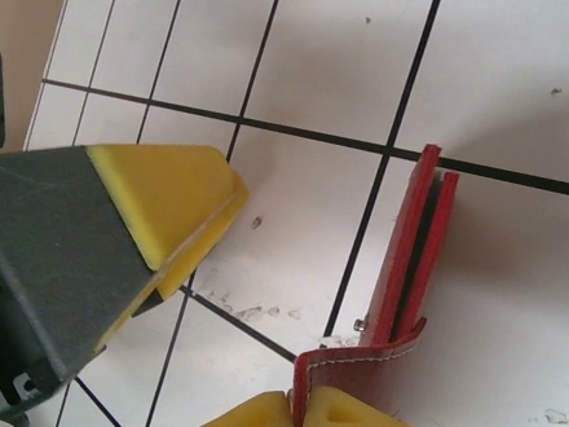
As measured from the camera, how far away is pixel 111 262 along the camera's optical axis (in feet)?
0.410

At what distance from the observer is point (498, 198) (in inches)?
7.11

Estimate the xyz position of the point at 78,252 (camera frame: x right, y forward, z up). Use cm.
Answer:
(-5.0, 12.4, -1.0)

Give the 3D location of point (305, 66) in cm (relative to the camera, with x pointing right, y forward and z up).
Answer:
(1.1, 25.8, 7.3)

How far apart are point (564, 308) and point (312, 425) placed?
12.0cm

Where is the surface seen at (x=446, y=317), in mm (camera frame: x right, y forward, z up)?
(59, 185, -38)

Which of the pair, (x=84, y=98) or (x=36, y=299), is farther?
(x=84, y=98)

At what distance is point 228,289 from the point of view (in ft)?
0.875

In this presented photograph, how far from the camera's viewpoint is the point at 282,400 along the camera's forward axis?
84mm

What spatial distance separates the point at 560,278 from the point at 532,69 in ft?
0.244

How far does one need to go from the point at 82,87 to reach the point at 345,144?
11.50 inches

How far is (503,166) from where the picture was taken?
182mm

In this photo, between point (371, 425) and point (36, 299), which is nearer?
point (371, 425)

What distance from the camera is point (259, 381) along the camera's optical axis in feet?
0.792

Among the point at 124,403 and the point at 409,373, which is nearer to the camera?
the point at 409,373

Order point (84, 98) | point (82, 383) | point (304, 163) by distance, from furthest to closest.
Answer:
point (84, 98) > point (82, 383) > point (304, 163)

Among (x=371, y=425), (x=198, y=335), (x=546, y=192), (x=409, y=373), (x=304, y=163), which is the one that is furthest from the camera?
(x=198, y=335)

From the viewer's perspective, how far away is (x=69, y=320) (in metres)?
0.123

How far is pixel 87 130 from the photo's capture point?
411 millimetres

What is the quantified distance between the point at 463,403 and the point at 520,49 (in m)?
0.128

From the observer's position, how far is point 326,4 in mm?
255

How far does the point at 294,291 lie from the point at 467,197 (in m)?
0.090

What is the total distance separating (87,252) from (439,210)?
4.83 inches
